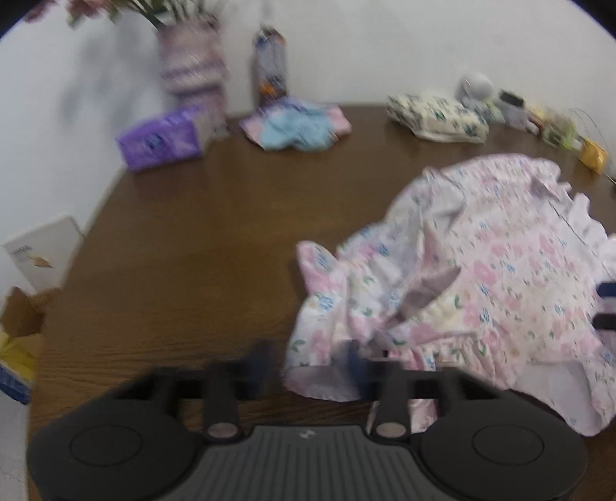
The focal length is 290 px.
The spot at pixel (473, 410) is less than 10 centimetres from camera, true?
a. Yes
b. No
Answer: a
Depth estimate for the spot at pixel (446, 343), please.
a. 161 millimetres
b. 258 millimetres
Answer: a
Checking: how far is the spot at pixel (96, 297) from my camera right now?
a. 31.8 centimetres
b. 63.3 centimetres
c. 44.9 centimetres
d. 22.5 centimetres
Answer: d
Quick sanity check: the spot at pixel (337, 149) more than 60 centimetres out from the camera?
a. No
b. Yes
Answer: a
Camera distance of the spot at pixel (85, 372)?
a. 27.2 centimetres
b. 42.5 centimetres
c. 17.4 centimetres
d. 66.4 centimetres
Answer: c
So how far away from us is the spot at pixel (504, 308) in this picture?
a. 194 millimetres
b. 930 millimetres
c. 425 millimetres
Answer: a
